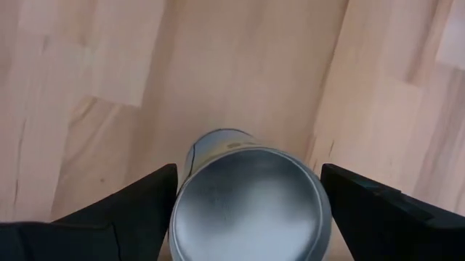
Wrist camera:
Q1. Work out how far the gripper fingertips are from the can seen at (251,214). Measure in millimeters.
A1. 19 millimeters.

